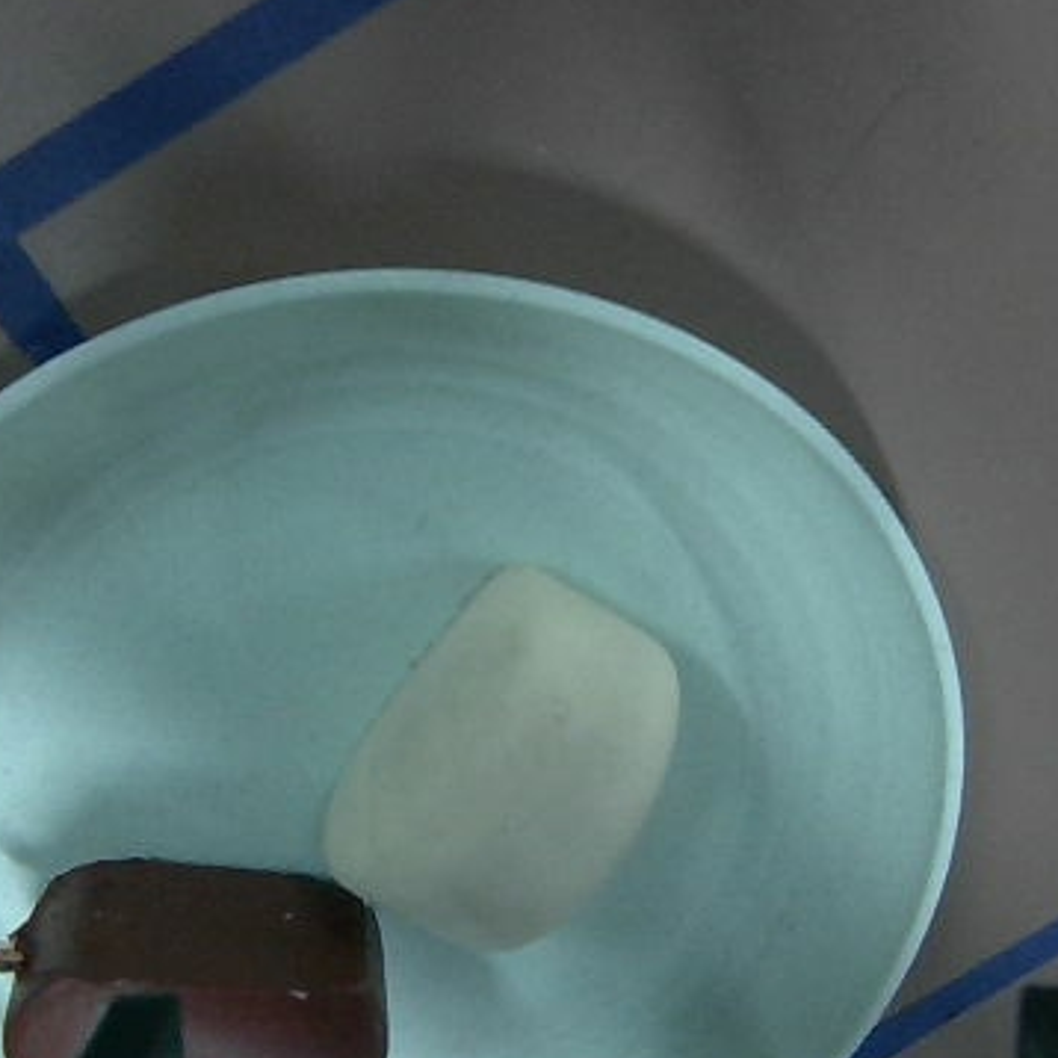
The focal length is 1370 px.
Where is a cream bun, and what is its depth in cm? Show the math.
Position in the image: (506, 760)
Endpoints: (415, 920), (614, 609)
Apparent size = sqrt((614 - 415)**2 + (920 - 609)**2) = 369 px
True size ~ 6.3 cm
Depth = focal length * true size / apparent size = 1370 * 6.3 / 369 = 23.4 cm
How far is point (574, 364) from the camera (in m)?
0.216
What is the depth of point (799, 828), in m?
0.260
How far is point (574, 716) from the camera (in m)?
0.234
